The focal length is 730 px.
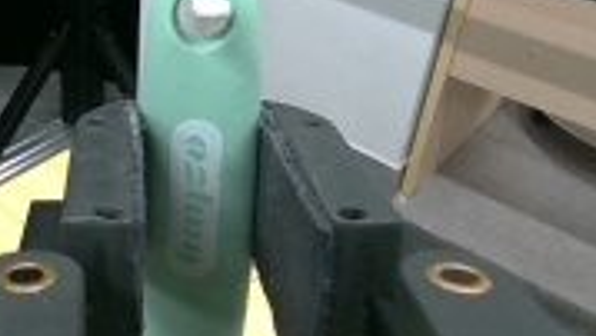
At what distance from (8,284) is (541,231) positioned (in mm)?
1724

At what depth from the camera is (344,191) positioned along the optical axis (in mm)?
84

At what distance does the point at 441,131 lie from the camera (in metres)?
1.707

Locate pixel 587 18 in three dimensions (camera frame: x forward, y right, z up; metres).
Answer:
(1.373, 0.488, 0.263)

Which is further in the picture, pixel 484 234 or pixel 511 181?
pixel 511 181

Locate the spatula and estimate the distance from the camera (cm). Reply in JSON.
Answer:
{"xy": [198, 217], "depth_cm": 10.9}

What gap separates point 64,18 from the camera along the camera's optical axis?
1.574 meters

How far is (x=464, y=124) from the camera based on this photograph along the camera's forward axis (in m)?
1.865

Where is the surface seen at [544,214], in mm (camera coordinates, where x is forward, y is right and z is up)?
(1747, 521, -97)

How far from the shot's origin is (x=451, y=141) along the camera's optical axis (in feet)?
5.978

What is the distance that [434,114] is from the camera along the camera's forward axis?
5.291 feet

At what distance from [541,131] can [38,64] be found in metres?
1.283

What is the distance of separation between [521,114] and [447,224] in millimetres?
563

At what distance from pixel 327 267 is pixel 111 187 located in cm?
2.5

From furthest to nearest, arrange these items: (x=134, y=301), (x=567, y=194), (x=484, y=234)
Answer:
1. (x=567, y=194)
2. (x=484, y=234)
3. (x=134, y=301)

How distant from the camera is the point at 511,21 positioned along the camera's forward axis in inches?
56.77

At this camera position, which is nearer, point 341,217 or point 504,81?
point 341,217

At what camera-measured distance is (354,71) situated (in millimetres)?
1615
